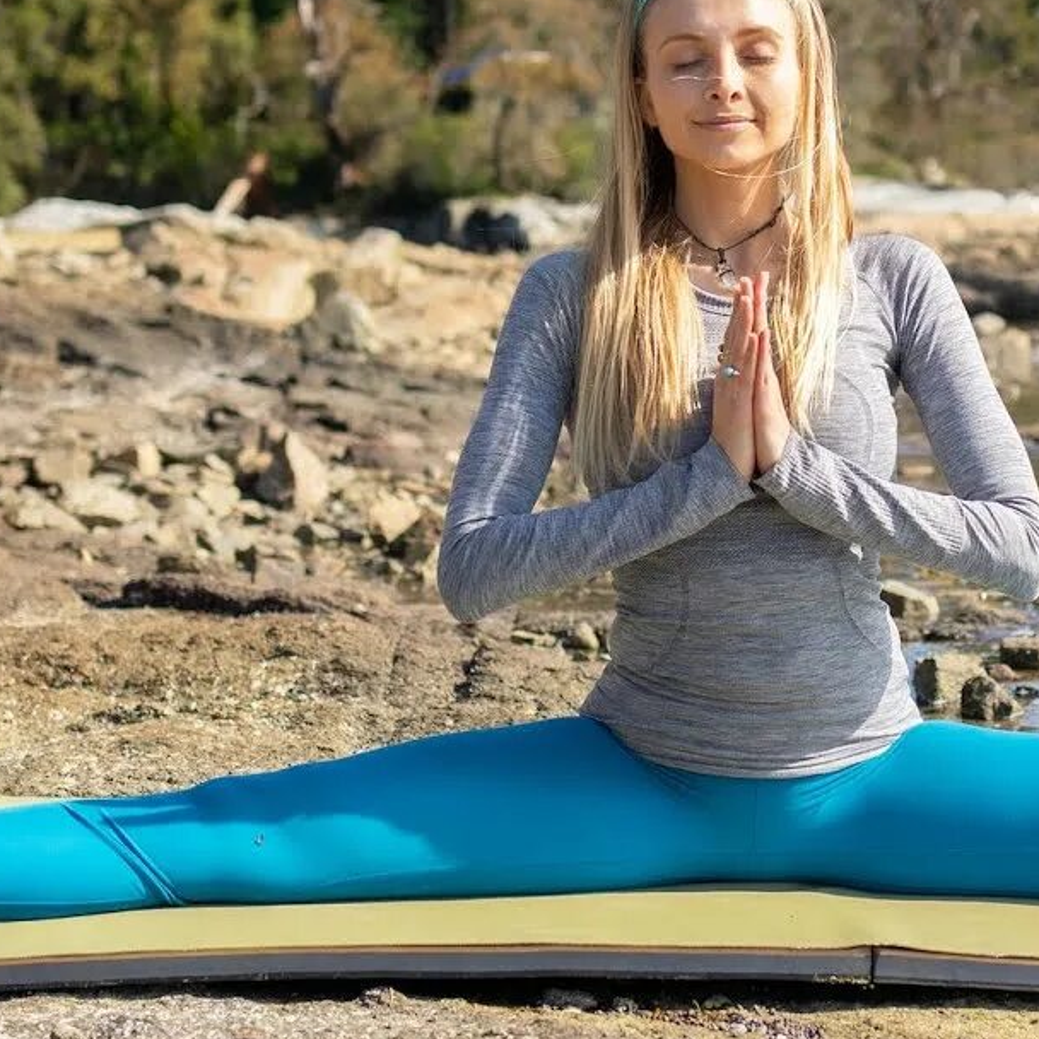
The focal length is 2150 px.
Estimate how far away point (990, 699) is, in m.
5.324
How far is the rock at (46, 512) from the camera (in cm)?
754.3
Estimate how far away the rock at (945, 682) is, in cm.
546.5
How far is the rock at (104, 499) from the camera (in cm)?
786.3
